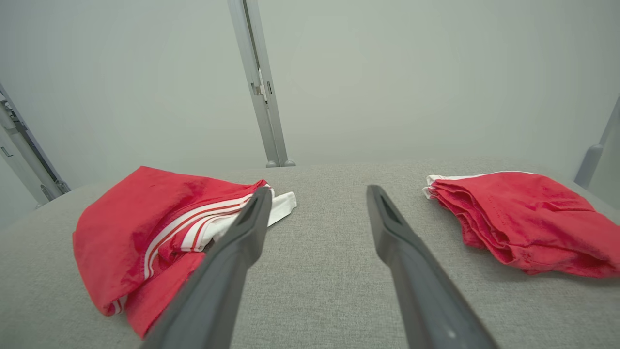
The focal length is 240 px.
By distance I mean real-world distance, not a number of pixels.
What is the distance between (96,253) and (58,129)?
1079 millimetres

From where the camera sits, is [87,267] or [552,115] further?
[552,115]

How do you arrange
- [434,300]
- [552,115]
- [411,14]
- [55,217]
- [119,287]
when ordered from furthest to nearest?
[552,115]
[411,14]
[55,217]
[119,287]
[434,300]

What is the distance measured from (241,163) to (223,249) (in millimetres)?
830

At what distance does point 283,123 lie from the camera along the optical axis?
30.59 inches

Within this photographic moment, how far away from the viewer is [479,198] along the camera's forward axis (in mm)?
239

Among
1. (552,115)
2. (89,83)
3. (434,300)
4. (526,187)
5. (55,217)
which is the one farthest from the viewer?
(89,83)

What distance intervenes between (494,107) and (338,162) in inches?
18.60

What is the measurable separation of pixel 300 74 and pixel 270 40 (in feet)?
0.401

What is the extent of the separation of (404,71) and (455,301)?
27.76 inches

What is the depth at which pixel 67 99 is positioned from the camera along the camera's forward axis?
33.17 inches

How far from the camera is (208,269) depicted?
0.219ft

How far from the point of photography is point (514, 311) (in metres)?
0.191

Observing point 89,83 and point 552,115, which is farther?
point 89,83

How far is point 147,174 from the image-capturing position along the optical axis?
0.978ft

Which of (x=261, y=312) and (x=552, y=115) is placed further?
(x=552, y=115)

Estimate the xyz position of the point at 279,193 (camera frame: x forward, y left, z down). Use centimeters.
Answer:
(39.1, 4.8, 3.2)

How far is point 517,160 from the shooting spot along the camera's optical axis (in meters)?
0.429

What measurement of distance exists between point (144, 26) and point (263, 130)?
1.520 feet

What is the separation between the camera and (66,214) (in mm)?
446

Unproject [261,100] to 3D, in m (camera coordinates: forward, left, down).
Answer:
(0.752, 0.149, -0.231)

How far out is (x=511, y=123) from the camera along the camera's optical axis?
0.671 m

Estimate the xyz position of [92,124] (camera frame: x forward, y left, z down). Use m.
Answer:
(0.880, 0.823, -0.188)
